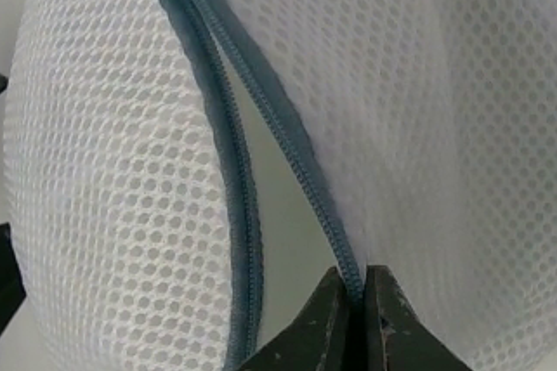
1. I'm trying to figure out the layout here. Is the blue zip strip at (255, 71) on the left or the right of the laundry bag at (424, 75) in the photo? Return JSON.
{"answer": "left"}
2. Looking at this image, if the gripper moves 2cm forward, will the fingertips stop short of the laundry bag at (424, 75)? Return JSON.
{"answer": true}
